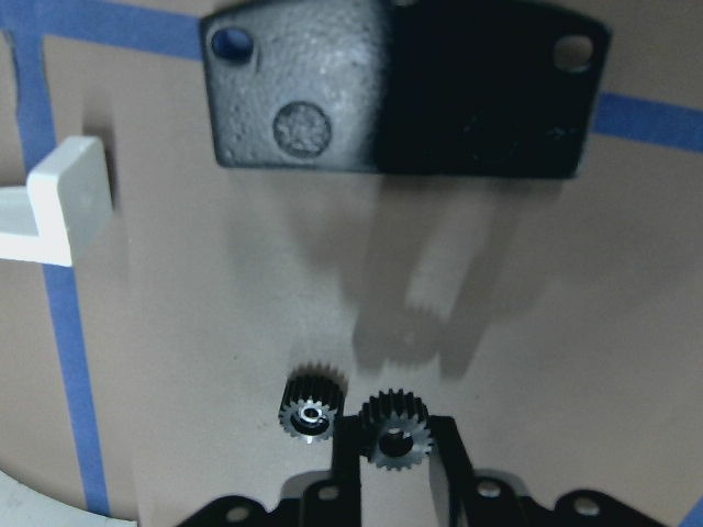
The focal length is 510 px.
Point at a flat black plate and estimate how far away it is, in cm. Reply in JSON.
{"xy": [394, 94], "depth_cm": 11.6}
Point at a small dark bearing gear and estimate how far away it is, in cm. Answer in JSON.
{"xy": [392, 436], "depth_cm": 15.2}
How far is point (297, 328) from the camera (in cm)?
16.5
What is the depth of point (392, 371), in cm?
17.2
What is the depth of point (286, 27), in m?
0.110
